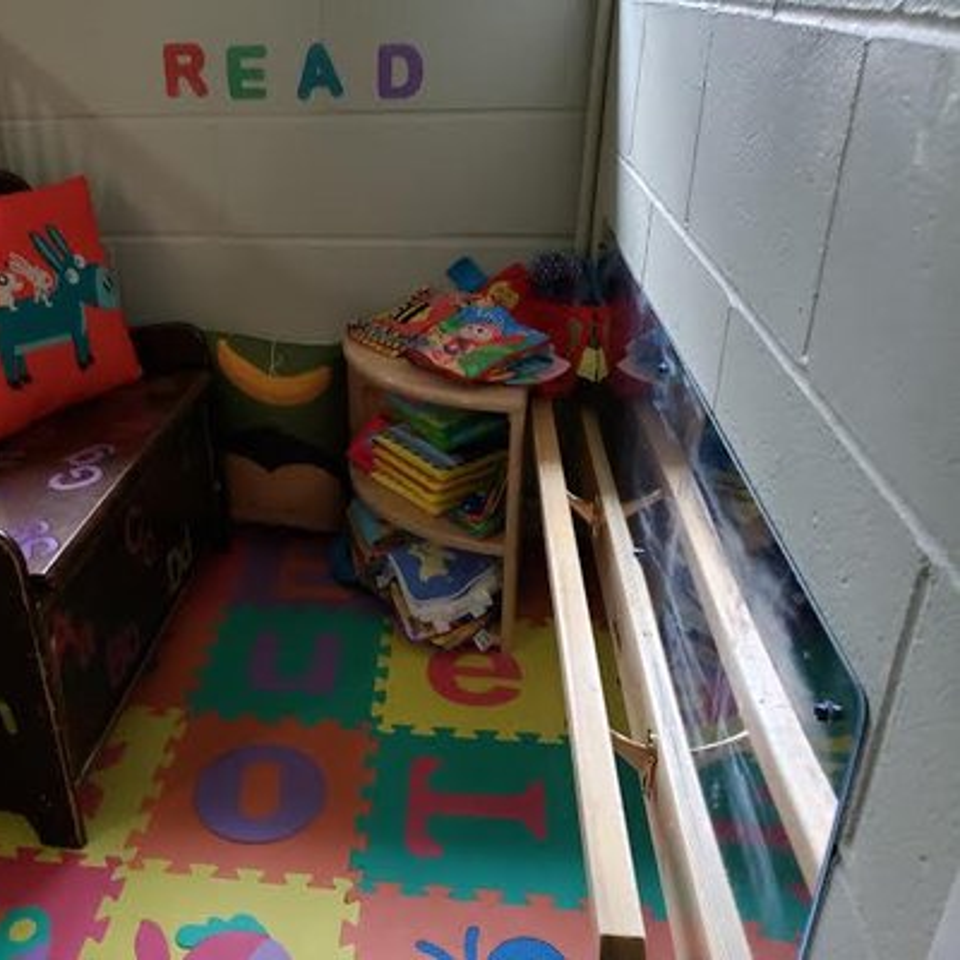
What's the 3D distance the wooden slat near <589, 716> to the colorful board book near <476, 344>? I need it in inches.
31.4
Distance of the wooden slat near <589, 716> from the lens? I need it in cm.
146.9
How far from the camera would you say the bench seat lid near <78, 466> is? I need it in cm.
199.3
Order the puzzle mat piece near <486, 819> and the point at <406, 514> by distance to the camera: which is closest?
puzzle mat piece near <486, 819>
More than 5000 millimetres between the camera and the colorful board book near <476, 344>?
no
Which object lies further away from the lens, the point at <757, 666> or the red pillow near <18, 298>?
red pillow near <18, 298>
